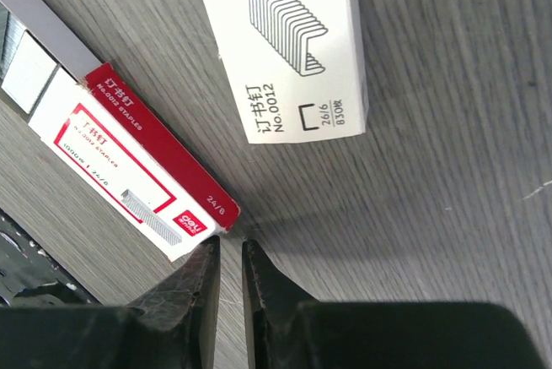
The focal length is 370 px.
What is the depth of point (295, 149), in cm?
11.5
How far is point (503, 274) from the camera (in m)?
0.12
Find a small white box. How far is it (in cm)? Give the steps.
Pixel: (289, 37)
Edges: (225, 71), (363, 59)
Span in the image = √((363 - 225)² + (71 - 59)²) = 139 px
Actual span ≈ 3.1 cm
Distance = focal length × actual span / span in the image = 370 × 3.1 / 139 = 8.3 cm
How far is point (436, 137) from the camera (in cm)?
9.7
